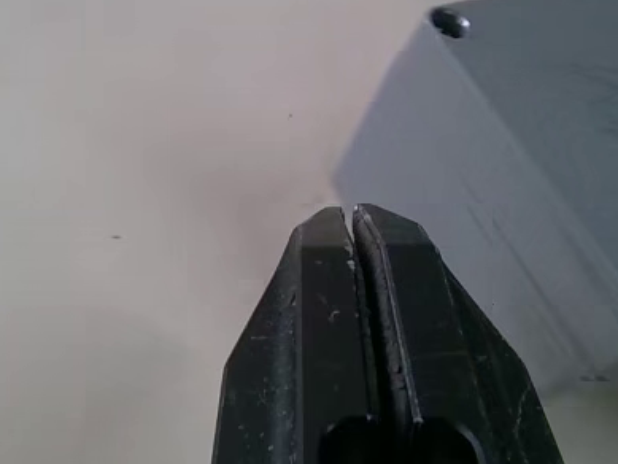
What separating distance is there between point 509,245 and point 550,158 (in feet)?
0.059

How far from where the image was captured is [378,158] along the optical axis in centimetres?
14.0

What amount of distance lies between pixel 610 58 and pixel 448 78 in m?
0.035

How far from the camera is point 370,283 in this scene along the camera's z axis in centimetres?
7.4

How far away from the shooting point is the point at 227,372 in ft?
0.214

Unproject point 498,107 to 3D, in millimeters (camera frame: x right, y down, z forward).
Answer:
(33, -22, 108)

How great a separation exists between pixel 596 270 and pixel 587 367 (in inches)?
0.73

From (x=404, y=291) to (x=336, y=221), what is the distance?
0.070 feet

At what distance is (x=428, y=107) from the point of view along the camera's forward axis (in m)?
0.122

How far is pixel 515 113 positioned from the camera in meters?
0.109

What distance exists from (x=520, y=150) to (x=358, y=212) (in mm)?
33

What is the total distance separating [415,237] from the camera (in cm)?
7.9

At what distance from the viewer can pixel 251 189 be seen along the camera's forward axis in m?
0.152

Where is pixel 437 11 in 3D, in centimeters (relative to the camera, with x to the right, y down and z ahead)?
(2.4, -4.2, 11.6)

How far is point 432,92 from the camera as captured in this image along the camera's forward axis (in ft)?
0.392

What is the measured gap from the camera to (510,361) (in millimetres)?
67

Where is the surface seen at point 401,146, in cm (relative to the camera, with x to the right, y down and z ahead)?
(2.0, -1.8, 13.3)
